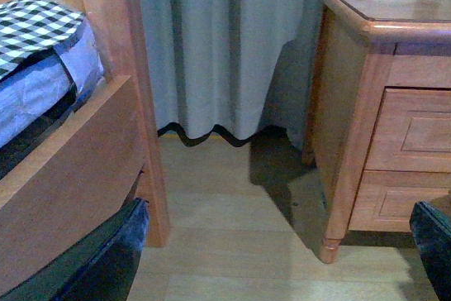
Find the left/right offset of the checked cloth seen at column 23, row 26 relative to the tips of the gripper. -> left: 261 millimetres
Question for the scene: gripper goes 600 millimetres ahead in its facing direction — is the checked cloth seen at column 23, row 26 still beyond it? True or false? -> false
